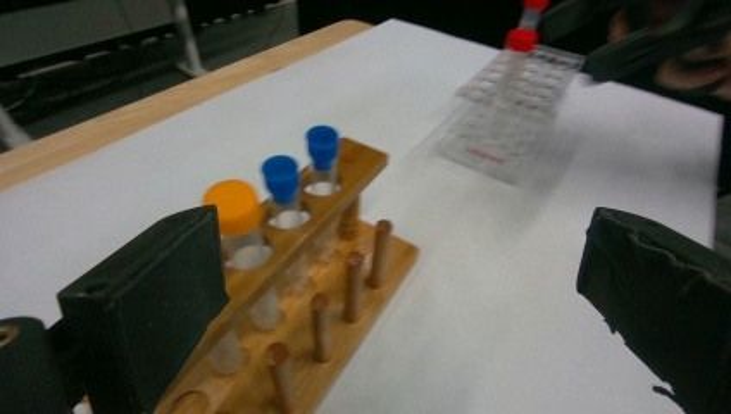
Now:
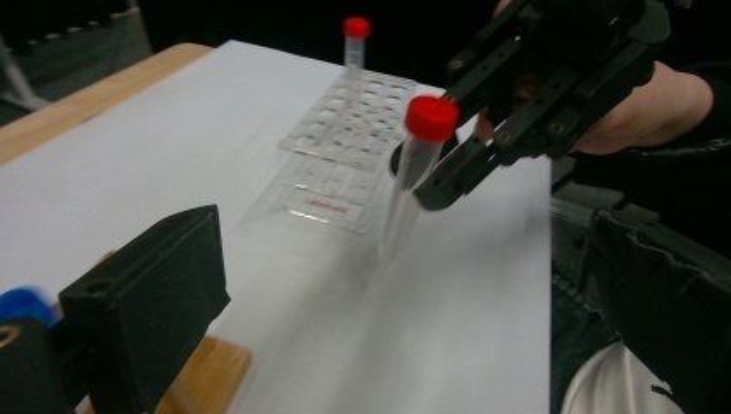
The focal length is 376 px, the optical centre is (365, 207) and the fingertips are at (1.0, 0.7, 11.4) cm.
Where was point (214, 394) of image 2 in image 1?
[395, 271]
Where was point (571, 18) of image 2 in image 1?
out of view
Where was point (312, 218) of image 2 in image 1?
[469, 165]
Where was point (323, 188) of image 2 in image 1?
[483, 140]
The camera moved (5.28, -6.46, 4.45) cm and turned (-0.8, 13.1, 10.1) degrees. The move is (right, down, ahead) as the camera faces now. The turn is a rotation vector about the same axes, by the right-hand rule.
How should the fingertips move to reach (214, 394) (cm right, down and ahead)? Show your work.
In image 1: (395, 271)
Lens distortion: small
Without the rotation = (395, 271) rotated by (0.8, -13.1, -10.1) degrees = (319, 267)
Parallax in y = 267 - 394 = -127 px
Pixels from centre = 267 - 207 = 60 px
Depth = (focal length * move down - pixels from centre * move ahead) / parallax = (376 * (-6.46) - 60 * 4.45) / (-127) = (-2428.96 - 267) / (-127) = -2695.96 / (-127) = 21.2 cm
Right of the camera = (x - centre x) * depth / focal length = (214 - 365) * 21.2 / 376 = -8.5 cm
Down from the camera = (y - centre y) * depth / focal length = (394 - 207) * 21.2 / 376 = 10.5 cm
Offset = (right, down, depth) - fingertips = (-8.5, 10.5, 21.2) - (1.0, 0.7, 11.4) = (-9.5, 9.8, 9.8) cm
If I closed now, would that point be between the fingertips? no
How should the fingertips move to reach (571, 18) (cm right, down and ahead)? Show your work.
In image 1: out of view, so can't triangulate
Depth by eye ~ 17.3 cm
Right of the camera ~ 9.6 cm
Down from the camera ~ -8.8 cm
Offset = (right, down, depth) - fingertips = (9.6, -8.8, 17.3) - (1.0, 0.7, 11.4) = (8.6, -9.5, 5.9) cm
If I closed now, would that point be between the fingertips? no
